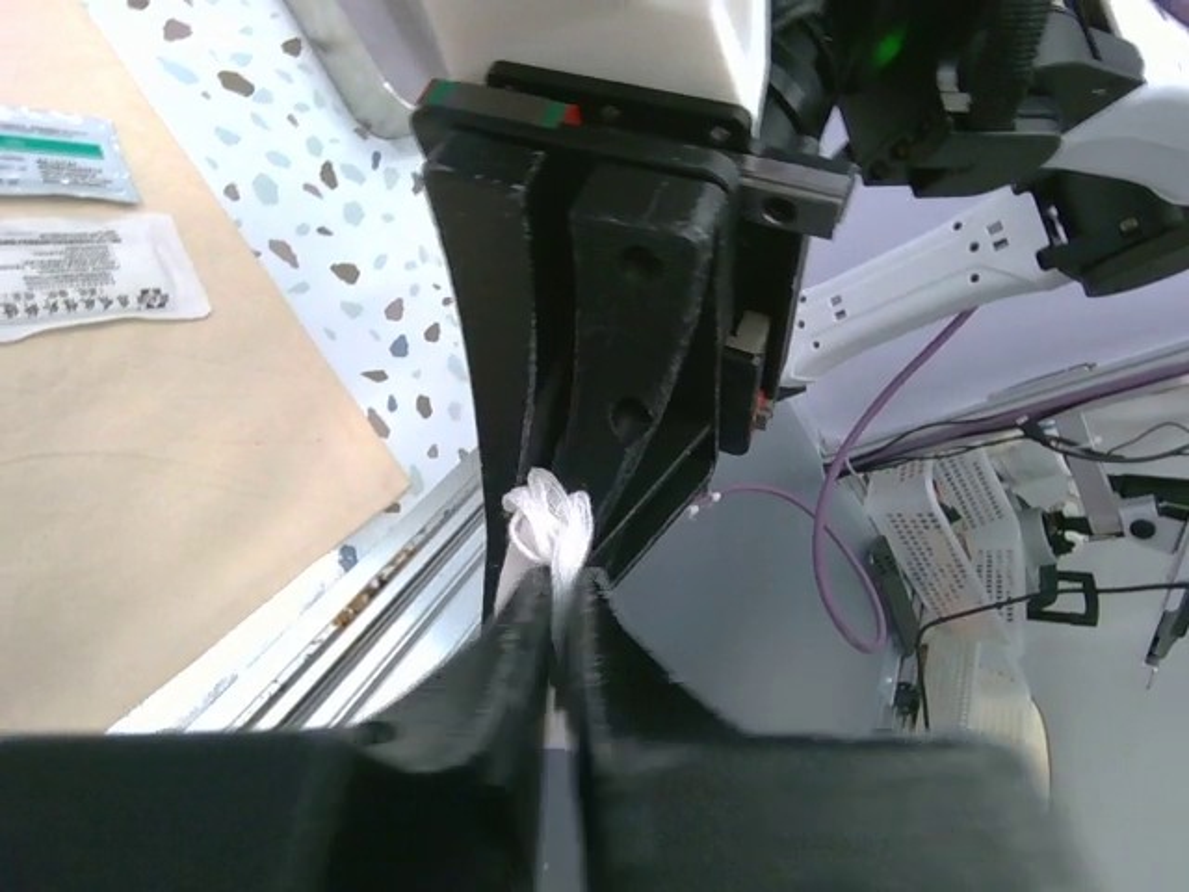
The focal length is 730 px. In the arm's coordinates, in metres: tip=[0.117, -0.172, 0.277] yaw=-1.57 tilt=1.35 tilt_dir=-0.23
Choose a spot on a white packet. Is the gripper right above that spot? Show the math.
White packet: at (56, 153)
Spot straight below the gripper: (146, 673)
Error right in the picture ≈ -0.094 m
Error up in the picture ≈ 0.232 m
Picture right, in the arm's axes = (cos(yaw), sin(yaw)) = (cos(-1.57), sin(-1.57)) = (0.001, -1.000)
Picture up, in the arm's axes = (-sin(yaw), cos(yaw)) = (1.000, 0.001)
Move = error right × picture right + error up × picture up = -0.094 × (0.001, -1.000) + 0.232 × (1.000, 0.001) = (0.232, 0.094) m
Goal = tip + move = (0.117, -0.172) + (0.232, 0.094) = (0.349, -0.078) m
Distance to move = √(0.232² + 0.094²) = 0.250 m
Lined up (within 0.02 m)? 0.250 ≥ 0.02, so no
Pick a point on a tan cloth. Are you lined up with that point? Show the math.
Tan cloth: at (188, 463)
Spot straight below the gripper: (146, 673)
Error right in the picture ≈ -0.004 m
Error up in the picture ≈ 0.099 m
Picture right, in the arm's axes = (cos(yaw), sin(yaw)) = (cos(-1.57), sin(-1.57)) = (0.001, -1.000)
Picture up, in the arm's axes = (-sin(yaw), cos(yaw)) = (1.000, 0.001)
Move = error right × picture right + error up × picture up = -0.004 × (0.001, -1.000) + 0.099 × (1.000, 0.001) = (0.099, 0.004) m
Goal = tip + move = (0.117, -0.172) + (0.099, 0.004) = (0.216, -0.168) m
Distance to move = √(0.099² + 0.004²) = 0.099 m
Lined up (within 0.02 m)? 0.099 ≥ 0.02, so no
